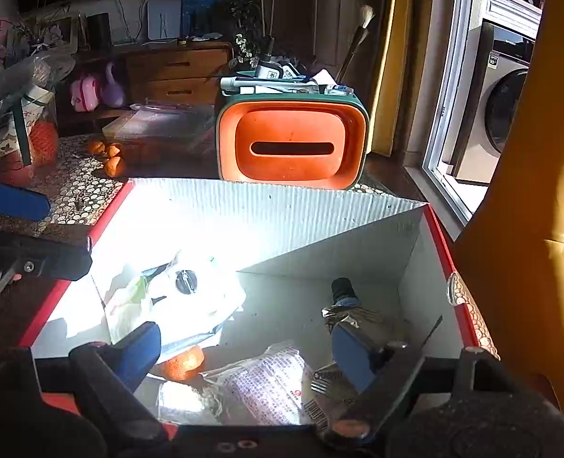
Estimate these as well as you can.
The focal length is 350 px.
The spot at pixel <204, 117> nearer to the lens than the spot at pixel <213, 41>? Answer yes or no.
yes
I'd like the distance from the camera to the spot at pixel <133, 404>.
0.06 meters
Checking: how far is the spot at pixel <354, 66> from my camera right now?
1.49 meters
